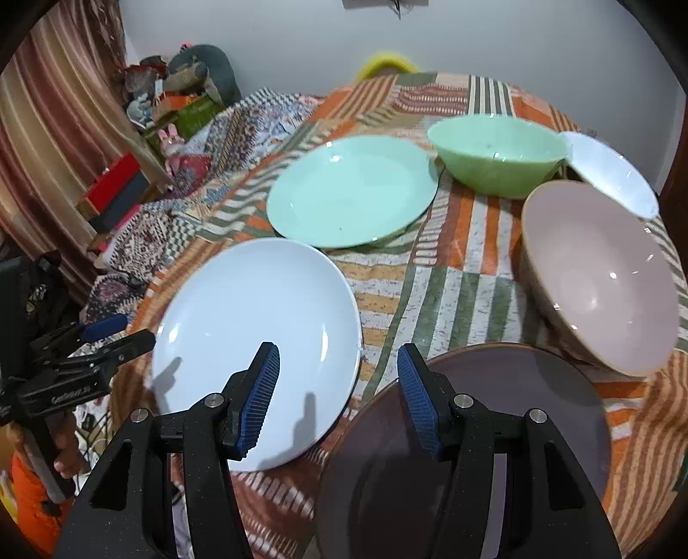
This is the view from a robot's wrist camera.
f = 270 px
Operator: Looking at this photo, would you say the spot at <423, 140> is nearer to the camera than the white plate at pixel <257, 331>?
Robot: nope
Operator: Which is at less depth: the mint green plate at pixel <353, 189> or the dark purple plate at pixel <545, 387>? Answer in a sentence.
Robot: In this photo, of the mint green plate at pixel <353, 189> and the dark purple plate at pixel <545, 387>, the one closer to the camera is the dark purple plate.
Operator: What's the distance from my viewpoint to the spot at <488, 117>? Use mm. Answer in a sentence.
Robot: The estimated depth of the spot at <488, 117> from the camera is 220 millimeters.
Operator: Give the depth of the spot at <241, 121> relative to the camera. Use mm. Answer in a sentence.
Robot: The spot at <241, 121> lies at roughly 724 millimeters from the camera.
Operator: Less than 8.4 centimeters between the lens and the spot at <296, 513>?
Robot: nope
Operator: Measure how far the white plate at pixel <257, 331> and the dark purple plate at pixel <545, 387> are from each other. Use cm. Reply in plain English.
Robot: Straight-line distance, the white plate at pixel <257, 331> to the dark purple plate at pixel <545, 387>: 20.7 centimeters.
